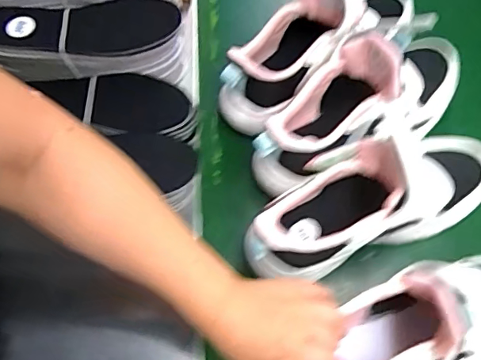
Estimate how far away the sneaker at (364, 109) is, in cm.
49.5
